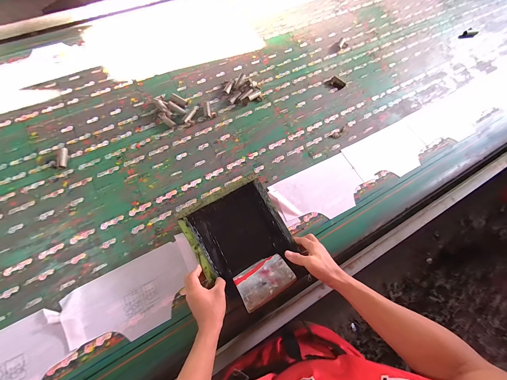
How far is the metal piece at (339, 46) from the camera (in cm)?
95.4
